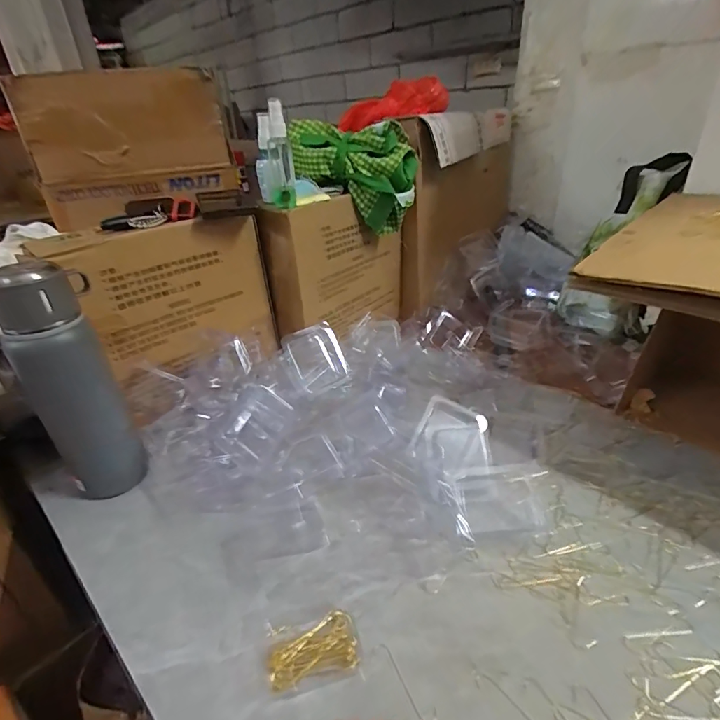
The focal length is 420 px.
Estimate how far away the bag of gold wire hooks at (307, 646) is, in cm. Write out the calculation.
Edge pixels: (266, 665), (356, 635)
True size ≈ 7.8 cm
Apparent size = √((356 - 266)² + (665 - 635)²) = 95 px
Depth = focal length · true size / apparent size = 420 · 7.8 / 95 = 34.5 cm
